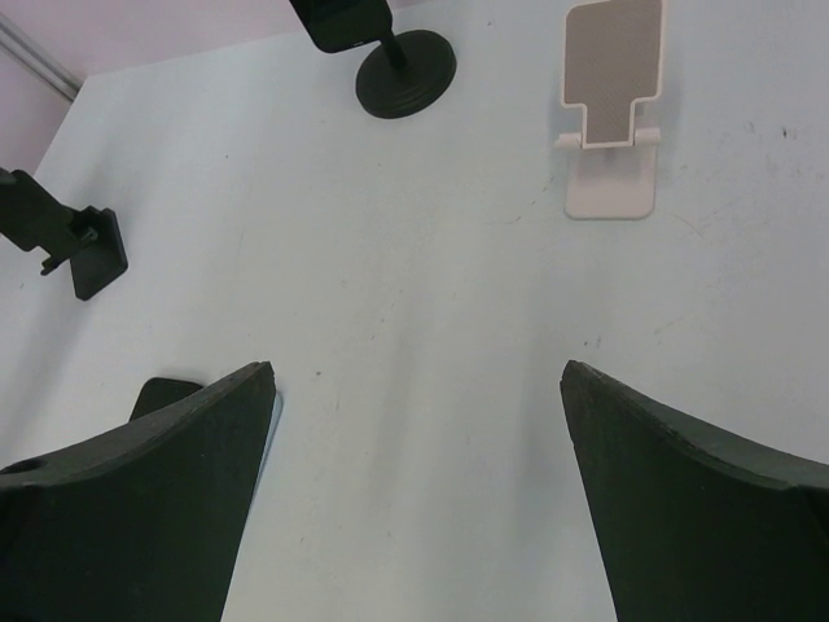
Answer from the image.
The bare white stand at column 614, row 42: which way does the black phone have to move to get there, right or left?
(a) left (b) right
b
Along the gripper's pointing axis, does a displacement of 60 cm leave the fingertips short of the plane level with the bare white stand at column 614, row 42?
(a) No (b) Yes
a
